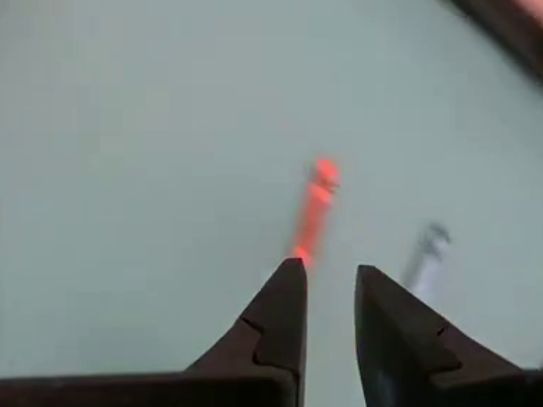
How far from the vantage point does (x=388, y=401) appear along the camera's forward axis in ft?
0.247

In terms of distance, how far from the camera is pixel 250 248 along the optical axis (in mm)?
234

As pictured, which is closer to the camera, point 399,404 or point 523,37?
point 399,404

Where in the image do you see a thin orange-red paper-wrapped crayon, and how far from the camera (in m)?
[313,212], 0.234 m

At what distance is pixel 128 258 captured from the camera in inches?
9.16

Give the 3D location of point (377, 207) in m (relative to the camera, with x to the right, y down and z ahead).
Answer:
(0.054, 0.002, 0.235)

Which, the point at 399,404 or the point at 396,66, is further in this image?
the point at 396,66

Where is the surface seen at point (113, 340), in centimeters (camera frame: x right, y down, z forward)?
(-7.8, 6.8, 23.4)

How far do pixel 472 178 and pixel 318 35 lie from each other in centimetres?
10.7

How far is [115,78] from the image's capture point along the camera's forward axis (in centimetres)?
23.0

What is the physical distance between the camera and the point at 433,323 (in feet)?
0.241

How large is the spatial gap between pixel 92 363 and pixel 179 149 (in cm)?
11.5

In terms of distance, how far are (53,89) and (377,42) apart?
0.162m

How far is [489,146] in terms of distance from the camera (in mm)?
235

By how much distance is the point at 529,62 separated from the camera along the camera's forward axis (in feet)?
0.767

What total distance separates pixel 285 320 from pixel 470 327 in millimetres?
197

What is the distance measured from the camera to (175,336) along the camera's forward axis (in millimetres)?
234
